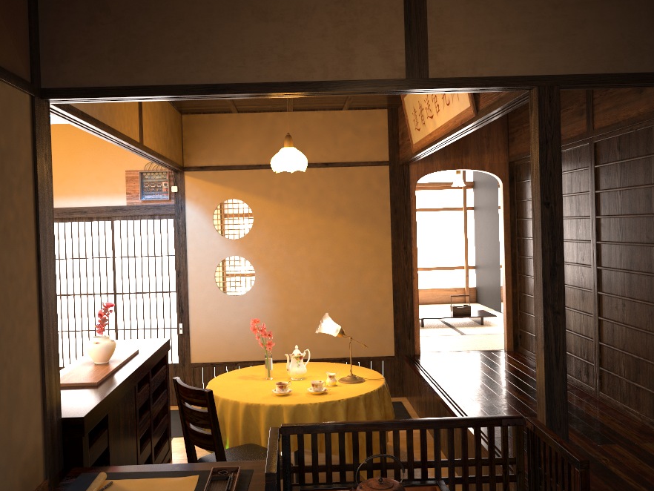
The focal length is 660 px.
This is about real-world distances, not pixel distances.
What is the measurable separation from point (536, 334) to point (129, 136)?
299 centimetres

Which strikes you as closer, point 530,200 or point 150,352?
point 150,352

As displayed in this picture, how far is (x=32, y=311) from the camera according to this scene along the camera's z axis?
9.16 ft

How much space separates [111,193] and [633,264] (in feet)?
16.1

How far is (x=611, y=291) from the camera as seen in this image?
4.89m

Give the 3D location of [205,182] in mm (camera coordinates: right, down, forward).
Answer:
(-1272, -661, 6808)

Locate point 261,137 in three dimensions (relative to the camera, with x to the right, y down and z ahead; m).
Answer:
(-0.69, -1.13, 6.83)

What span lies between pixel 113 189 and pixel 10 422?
14.8 ft

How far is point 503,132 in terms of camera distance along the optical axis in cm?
696

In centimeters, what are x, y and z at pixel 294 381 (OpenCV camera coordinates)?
(-24, 100, 484)

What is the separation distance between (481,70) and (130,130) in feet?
8.53

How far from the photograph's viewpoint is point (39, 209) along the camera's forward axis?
2.86 meters

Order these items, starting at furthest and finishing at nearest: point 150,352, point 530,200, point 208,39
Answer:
1. point 530,200
2. point 150,352
3. point 208,39

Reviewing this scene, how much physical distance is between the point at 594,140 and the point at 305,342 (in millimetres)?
3450

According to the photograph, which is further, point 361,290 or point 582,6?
point 361,290

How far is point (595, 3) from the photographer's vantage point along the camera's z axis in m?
3.04

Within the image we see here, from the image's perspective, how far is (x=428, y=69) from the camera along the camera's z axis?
2998 millimetres

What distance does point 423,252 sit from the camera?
15.4m

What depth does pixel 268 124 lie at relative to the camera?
6.83 meters

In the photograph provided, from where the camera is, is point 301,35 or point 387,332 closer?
point 301,35

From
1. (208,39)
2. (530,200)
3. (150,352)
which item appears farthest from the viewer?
(530,200)

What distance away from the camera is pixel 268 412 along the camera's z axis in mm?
4236

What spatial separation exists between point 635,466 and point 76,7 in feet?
12.3
